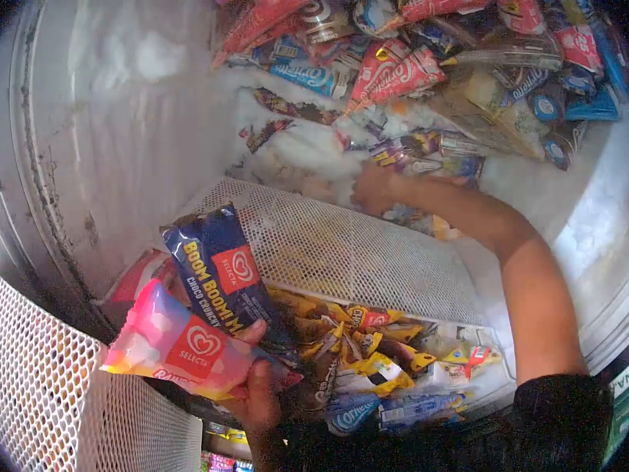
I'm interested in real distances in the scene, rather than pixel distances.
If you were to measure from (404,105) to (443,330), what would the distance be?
0.395 m

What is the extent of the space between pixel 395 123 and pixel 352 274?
0.312m

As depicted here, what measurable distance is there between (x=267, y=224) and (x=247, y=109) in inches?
11.06

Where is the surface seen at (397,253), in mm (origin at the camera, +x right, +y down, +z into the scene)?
(134, 27, 378)

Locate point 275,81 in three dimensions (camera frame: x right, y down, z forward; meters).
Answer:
(-0.059, -0.241, 0.317)

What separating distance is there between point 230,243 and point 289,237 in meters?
0.161

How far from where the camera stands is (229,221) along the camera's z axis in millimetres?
174

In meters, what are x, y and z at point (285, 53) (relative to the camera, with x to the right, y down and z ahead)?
(-0.039, -0.247, 0.257)

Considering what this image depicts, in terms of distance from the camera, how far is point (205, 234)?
16.5cm

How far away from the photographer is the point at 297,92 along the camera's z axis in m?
0.339

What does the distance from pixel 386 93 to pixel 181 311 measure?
1.118 feet

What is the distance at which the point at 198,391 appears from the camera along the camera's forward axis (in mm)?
112

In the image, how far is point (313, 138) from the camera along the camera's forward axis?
498 millimetres

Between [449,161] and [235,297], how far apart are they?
19.97 inches

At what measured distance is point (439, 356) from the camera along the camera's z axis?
235 mm

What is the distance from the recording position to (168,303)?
0.096 m

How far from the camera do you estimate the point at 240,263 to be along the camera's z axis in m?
0.174

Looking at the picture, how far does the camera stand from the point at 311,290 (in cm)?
26.7
